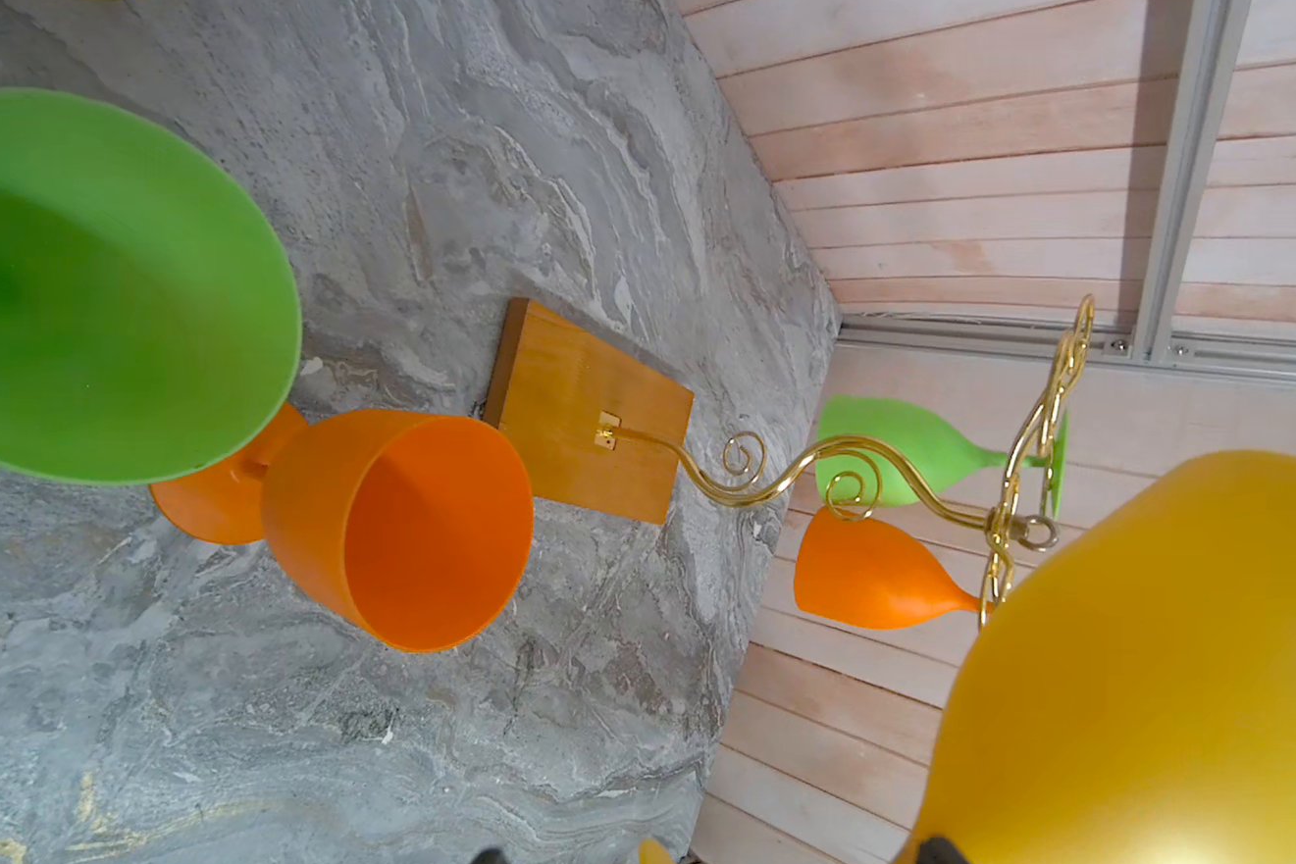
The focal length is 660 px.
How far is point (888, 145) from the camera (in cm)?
64.3
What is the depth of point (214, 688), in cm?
34.0
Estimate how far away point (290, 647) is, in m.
0.369
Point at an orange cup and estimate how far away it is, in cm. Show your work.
Position in the image: (872, 580)
Opposite edges: (874, 629), (902, 531)
Apparent span = √((902 - 874)² + (629 - 531)²) = 102 px
Actual span ≈ 7.0 cm
Depth = focal length × actual span / apparent span = 660 × 7.0 / 102 = 45.3 cm
